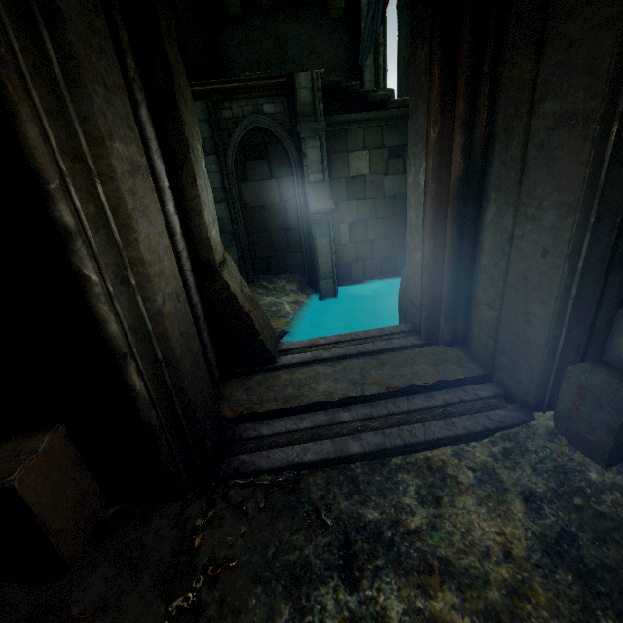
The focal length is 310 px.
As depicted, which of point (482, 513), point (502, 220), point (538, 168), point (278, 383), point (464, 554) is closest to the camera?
point (464, 554)

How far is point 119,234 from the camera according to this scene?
1.54 meters

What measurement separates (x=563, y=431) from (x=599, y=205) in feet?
4.73

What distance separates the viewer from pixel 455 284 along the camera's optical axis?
120 inches

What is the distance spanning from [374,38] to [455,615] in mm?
8735

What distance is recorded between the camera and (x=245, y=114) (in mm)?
8352

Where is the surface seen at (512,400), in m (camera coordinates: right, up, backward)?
(1.66, -0.74, -2.58)

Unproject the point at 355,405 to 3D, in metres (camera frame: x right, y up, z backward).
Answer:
(0.38, -0.81, -2.69)

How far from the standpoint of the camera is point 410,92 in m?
3.08

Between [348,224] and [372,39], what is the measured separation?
179 inches

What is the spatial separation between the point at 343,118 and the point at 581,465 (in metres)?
9.31

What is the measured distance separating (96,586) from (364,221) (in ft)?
32.4

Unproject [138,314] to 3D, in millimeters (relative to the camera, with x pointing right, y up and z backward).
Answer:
(-938, -18, -1691)

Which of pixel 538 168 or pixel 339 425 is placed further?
pixel 339 425

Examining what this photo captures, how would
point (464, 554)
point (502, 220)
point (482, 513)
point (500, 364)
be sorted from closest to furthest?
point (464, 554)
point (482, 513)
point (502, 220)
point (500, 364)

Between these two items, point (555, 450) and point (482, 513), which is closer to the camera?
point (482, 513)

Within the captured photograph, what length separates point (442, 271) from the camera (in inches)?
126

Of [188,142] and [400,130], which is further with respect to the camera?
[400,130]

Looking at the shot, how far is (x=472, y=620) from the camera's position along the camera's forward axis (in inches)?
55.7

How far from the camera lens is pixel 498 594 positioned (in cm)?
149

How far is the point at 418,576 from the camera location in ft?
5.19

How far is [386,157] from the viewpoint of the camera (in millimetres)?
9375

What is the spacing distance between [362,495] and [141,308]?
1.78 m
